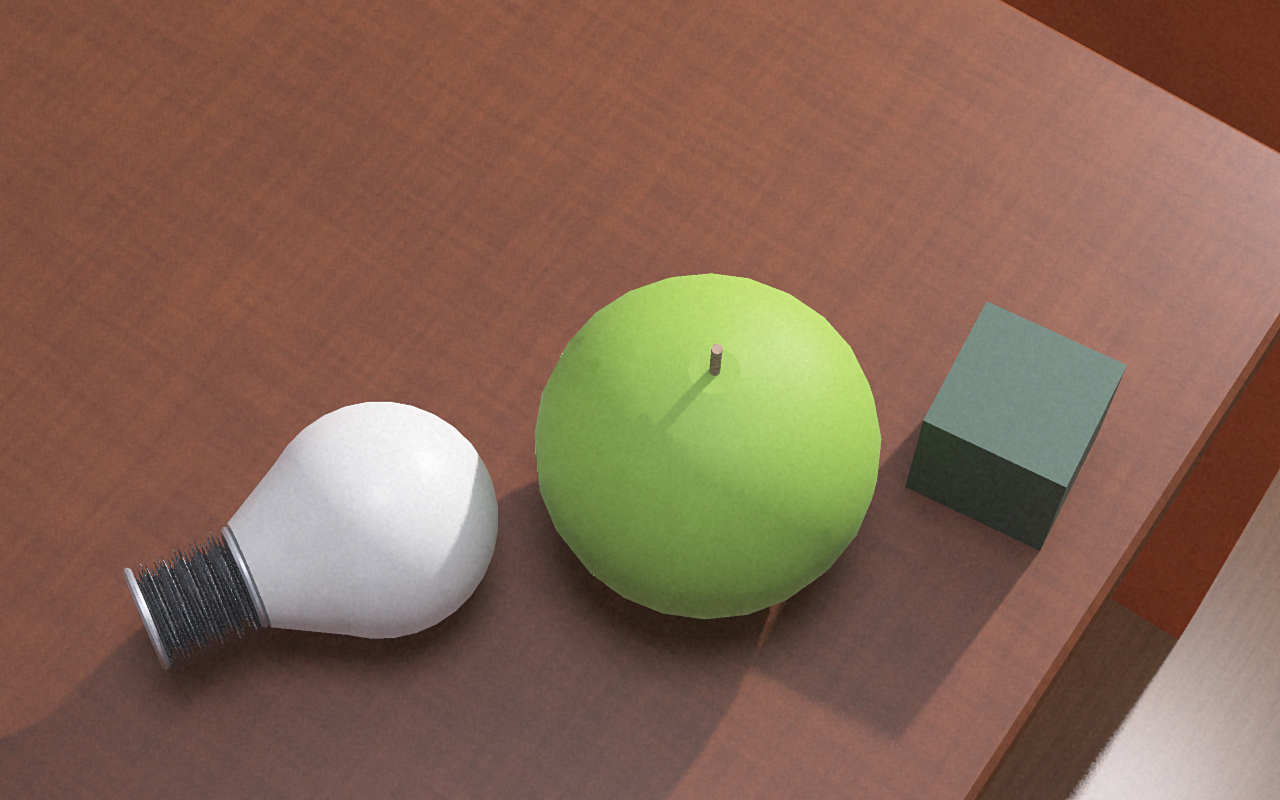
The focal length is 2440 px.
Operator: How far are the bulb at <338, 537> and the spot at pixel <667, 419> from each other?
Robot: approximately 7.8 cm
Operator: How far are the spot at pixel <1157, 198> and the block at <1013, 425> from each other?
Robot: approximately 10.6 cm
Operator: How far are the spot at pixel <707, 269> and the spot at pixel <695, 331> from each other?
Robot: approximately 9.4 cm
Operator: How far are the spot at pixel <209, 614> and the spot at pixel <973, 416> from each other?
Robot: approximately 18.2 cm
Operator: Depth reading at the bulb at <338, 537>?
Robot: approximately 53.9 cm
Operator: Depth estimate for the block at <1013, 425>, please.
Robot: approximately 57.0 cm
